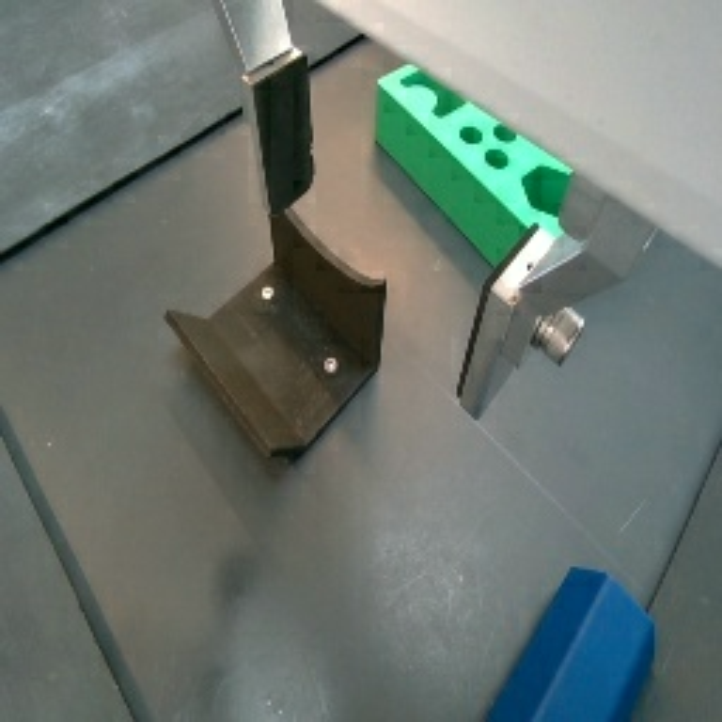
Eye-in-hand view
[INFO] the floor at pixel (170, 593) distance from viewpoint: 268 mm
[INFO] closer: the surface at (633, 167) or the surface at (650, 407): the surface at (633, 167)
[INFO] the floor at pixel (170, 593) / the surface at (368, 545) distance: 124 mm
